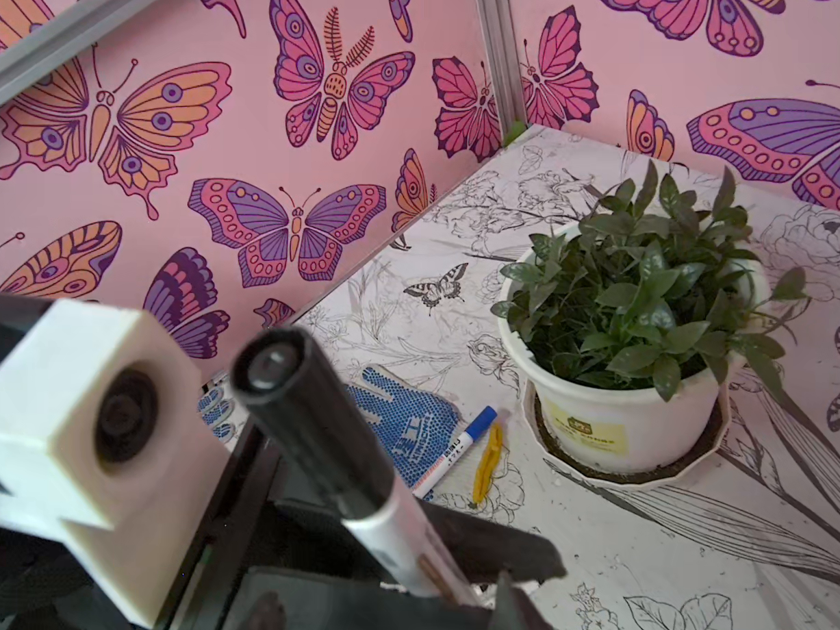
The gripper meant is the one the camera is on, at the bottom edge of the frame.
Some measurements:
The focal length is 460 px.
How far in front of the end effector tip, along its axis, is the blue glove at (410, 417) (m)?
0.355
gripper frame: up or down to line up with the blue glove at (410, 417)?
down
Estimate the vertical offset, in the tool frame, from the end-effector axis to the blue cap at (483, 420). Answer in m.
down 0.168
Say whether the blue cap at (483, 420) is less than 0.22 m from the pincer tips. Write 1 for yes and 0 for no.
0
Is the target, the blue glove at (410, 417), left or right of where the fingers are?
right
